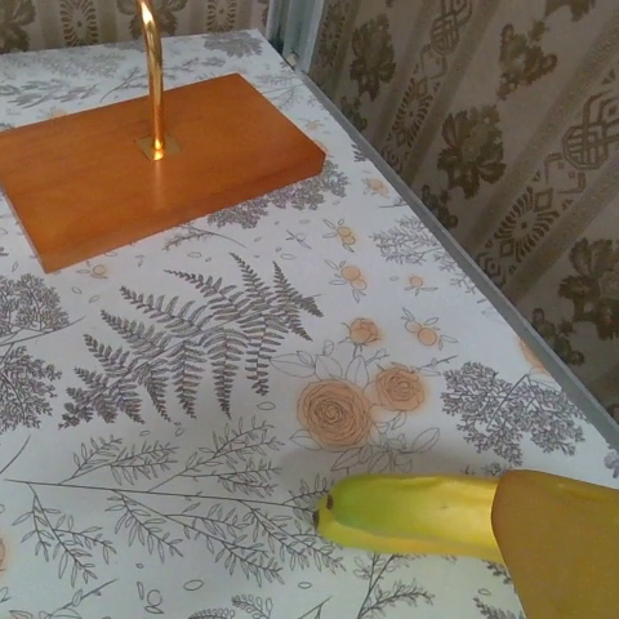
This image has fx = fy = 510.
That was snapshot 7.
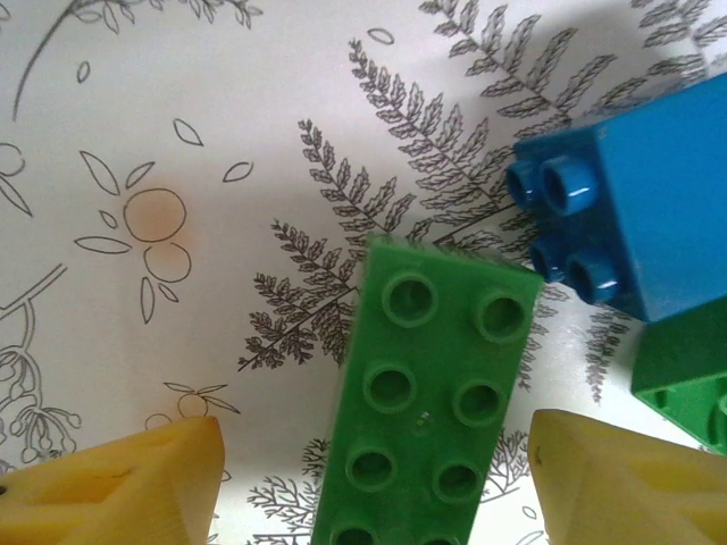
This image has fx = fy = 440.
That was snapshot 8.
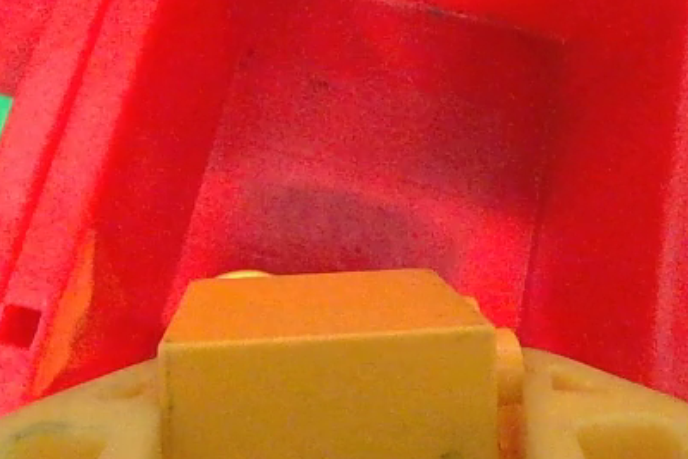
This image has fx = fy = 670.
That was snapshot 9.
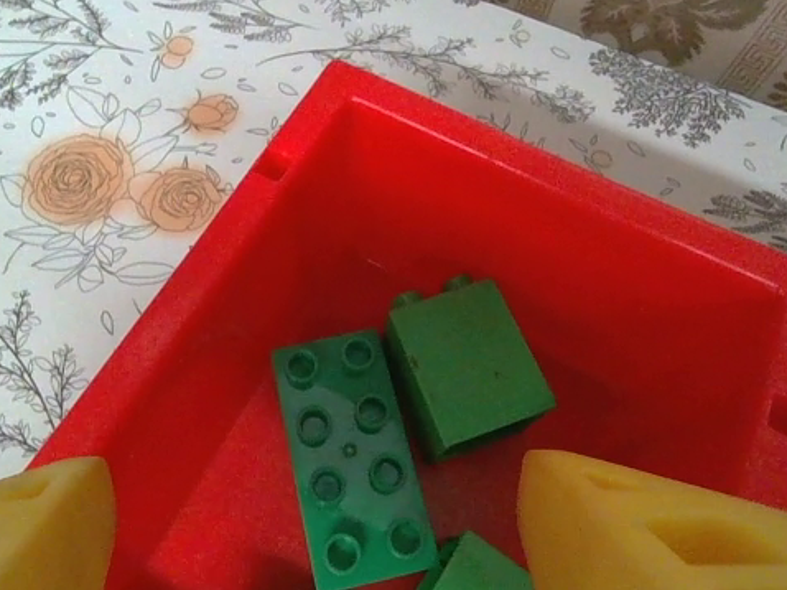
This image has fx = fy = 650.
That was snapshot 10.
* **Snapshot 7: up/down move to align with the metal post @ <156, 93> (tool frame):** 6 cm up
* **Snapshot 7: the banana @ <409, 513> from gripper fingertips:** 12 cm
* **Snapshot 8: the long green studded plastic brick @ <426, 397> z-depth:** 8 cm
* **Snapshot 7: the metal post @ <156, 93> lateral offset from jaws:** 5 cm left
